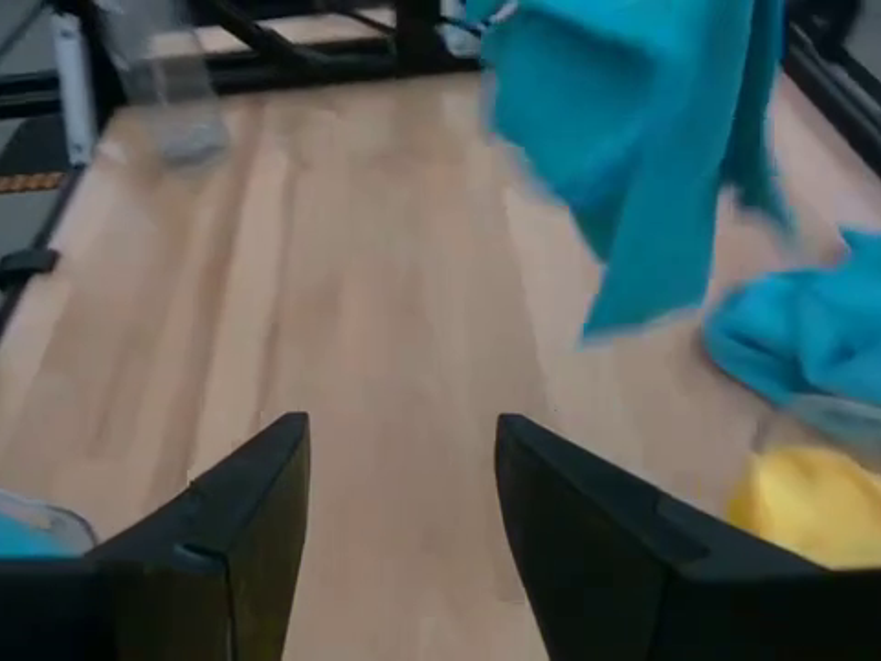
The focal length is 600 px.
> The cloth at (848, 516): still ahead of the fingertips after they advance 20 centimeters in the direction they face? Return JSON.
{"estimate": false}
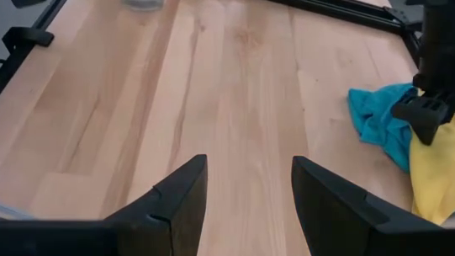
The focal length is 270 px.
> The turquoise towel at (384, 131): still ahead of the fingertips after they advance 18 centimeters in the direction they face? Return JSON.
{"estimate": true}
